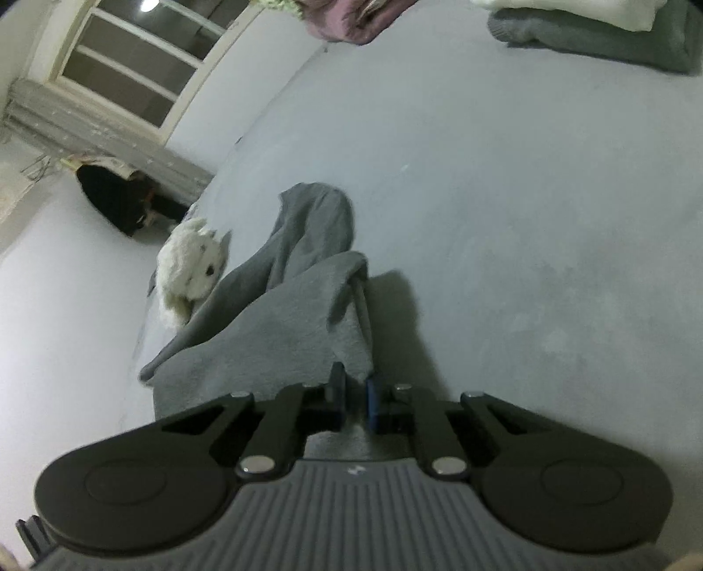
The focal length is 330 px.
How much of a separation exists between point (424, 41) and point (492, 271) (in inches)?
15.97

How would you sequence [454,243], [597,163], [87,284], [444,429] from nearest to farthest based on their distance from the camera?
[444,429]
[597,163]
[454,243]
[87,284]

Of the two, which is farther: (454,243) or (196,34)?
(196,34)

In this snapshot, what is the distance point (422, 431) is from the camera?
0.069 metres

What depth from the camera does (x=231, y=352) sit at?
197mm

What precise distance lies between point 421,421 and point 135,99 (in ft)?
9.418

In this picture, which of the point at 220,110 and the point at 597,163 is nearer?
the point at 597,163

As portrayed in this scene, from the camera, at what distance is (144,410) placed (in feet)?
2.197

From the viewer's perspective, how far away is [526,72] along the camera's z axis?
199mm

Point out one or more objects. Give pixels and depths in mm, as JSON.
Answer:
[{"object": "white plush toy", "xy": [188, 267], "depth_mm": 531}, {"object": "bed", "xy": [526, 197], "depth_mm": 165}]

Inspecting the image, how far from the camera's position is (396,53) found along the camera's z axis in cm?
41.5

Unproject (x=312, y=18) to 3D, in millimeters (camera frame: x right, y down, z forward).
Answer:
(-116, -732, 647)

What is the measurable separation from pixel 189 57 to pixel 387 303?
2.570 meters

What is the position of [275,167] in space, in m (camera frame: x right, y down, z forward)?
(-0.154, -0.236, 0.584)

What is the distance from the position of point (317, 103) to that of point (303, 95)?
209mm

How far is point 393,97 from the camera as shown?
348 mm

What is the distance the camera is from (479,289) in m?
0.168

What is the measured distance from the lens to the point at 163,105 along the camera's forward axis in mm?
1907
